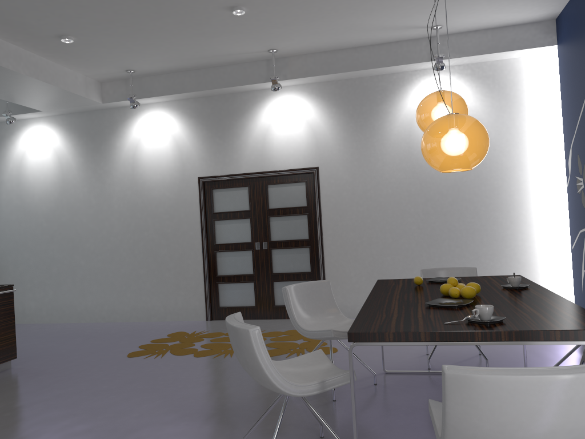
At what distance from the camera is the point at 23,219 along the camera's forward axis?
7.96 meters

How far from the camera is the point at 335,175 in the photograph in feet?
22.4

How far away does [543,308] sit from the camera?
2570mm

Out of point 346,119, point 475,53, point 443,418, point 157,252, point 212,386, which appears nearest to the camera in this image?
point 443,418

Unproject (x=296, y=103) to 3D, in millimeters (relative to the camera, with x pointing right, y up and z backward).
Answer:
(59, 1593, -6940)

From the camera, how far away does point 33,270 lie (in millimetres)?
7916

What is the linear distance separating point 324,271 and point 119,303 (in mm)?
3154

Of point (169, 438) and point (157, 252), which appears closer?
point (169, 438)

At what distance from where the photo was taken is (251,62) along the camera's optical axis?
677 cm

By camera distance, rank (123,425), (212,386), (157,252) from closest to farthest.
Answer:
1. (123,425)
2. (212,386)
3. (157,252)

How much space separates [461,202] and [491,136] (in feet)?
2.97

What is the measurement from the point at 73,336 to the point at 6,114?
131 inches

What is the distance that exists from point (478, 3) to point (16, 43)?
5.06 meters

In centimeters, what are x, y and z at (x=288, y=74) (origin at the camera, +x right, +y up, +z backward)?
(-6, 190, -666)

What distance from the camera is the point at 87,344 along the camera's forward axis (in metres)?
6.10

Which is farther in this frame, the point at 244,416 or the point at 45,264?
the point at 45,264

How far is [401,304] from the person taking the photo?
2.95 m

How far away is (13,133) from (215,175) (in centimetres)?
349

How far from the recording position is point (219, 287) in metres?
7.25

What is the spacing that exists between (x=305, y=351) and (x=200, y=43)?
3731 mm

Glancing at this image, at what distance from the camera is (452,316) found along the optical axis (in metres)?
2.52

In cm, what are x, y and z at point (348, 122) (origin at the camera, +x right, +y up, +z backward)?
(75, 130, -678)

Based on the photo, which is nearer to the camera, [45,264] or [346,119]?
[346,119]
